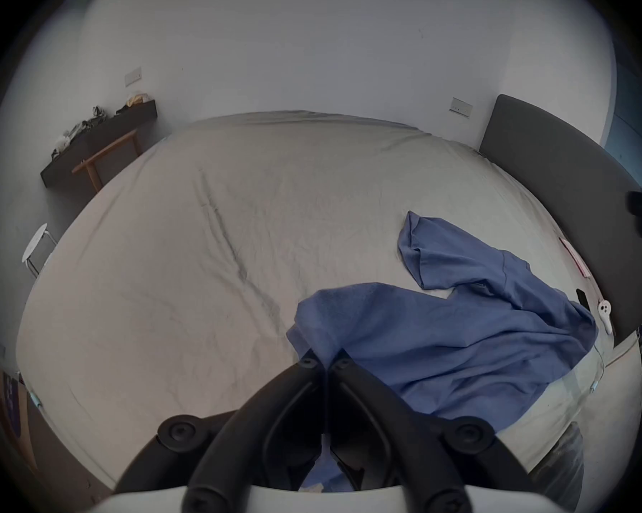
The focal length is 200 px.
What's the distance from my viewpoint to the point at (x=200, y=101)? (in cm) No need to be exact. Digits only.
88
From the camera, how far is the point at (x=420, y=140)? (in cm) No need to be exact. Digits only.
82
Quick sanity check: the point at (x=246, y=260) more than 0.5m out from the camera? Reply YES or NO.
NO.
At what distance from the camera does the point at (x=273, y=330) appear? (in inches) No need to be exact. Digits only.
8
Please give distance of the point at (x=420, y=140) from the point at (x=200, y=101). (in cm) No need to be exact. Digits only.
130
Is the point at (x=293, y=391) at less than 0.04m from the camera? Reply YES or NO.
NO.
